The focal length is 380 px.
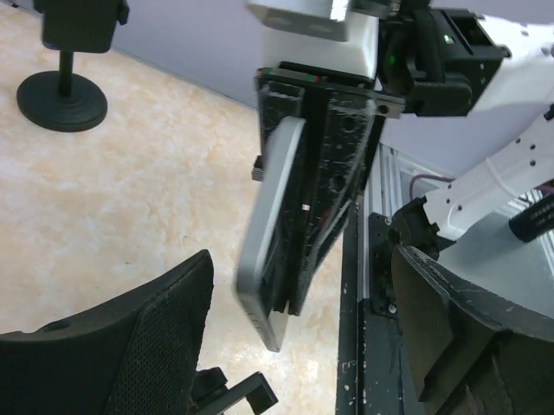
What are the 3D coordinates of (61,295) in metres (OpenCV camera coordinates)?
(-0.240, 0.098, 0.436)

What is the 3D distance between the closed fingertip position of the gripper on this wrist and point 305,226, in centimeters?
5.5

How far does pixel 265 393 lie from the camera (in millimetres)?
258

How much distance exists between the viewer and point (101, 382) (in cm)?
6.5

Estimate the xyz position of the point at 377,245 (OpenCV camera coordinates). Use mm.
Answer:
(179, 66, 649)

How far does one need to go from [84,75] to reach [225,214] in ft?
1.072

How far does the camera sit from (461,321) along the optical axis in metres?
0.084

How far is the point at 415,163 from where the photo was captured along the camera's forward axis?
0.846 m

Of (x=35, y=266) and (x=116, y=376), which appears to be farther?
(x=35, y=266)

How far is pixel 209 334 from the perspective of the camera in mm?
470

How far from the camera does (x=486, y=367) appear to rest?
7.3cm

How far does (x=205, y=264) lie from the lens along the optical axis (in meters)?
0.133

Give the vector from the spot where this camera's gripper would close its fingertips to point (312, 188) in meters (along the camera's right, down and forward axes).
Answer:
(0.007, -0.030, 0.052)

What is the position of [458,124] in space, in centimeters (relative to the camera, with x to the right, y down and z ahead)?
(38.7, -17.6, 76.5)

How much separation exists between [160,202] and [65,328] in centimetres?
49.0

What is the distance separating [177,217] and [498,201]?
434mm

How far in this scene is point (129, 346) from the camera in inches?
2.97

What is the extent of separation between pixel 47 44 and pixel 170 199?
0.234m

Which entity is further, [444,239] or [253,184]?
[253,184]

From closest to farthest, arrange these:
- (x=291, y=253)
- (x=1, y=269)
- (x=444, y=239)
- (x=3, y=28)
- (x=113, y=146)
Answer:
(x=291, y=253)
(x=1, y=269)
(x=444, y=239)
(x=113, y=146)
(x=3, y=28)

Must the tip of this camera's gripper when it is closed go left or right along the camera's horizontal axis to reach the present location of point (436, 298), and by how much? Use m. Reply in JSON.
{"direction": "right", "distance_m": 0.031}

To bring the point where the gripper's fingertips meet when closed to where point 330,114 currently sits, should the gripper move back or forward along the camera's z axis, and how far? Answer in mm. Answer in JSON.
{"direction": "forward", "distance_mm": 31}

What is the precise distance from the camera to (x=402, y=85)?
25.2cm

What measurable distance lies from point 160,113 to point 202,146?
9.0cm

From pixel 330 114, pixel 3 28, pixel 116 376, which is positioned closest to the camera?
pixel 116 376

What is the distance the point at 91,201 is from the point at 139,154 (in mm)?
108

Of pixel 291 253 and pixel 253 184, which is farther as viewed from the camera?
pixel 253 184
